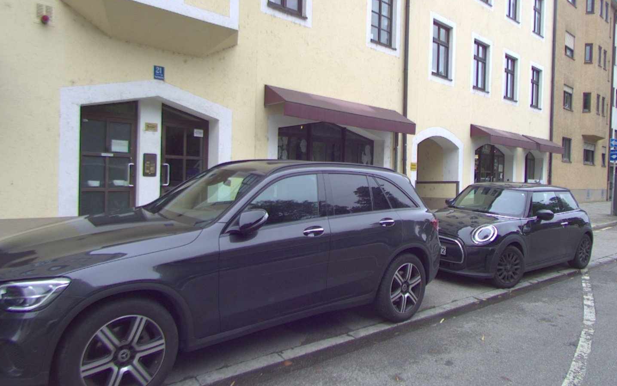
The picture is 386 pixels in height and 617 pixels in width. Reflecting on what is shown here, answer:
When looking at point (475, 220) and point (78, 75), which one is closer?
point (475, 220)

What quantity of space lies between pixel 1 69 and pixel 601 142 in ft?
101

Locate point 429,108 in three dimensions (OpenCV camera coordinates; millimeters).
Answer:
(4044, -2712, 14134)

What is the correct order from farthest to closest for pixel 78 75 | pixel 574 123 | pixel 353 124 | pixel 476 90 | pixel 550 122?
1. pixel 574 123
2. pixel 550 122
3. pixel 476 90
4. pixel 353 124
5. pixel 78 75

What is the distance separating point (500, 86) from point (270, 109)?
1174 centimetres

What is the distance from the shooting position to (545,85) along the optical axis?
2046 centimetres

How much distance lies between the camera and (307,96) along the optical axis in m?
10.2

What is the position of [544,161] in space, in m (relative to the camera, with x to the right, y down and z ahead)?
(11.69, -1.51, 20.95)

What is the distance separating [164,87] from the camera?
823cm

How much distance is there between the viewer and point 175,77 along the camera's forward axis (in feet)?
27.4

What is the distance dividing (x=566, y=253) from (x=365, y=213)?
15.4 feet

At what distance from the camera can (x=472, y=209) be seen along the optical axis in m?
6.91

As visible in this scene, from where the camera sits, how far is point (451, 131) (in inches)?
595

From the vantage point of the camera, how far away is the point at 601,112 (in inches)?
975

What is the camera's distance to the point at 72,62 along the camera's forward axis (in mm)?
7165

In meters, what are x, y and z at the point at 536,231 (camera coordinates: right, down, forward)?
(3.41, 0.55, 6.35)

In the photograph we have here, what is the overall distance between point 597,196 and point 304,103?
2464 cm

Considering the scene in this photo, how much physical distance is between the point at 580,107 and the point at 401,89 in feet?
54.4

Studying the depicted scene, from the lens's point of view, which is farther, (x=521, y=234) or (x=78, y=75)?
(x=78, y=75)

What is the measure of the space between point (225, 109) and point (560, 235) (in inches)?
264

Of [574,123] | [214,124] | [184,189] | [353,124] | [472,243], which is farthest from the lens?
[574,123]

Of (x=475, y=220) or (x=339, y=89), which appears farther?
(x=339, y=89)

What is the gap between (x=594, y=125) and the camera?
24384mm
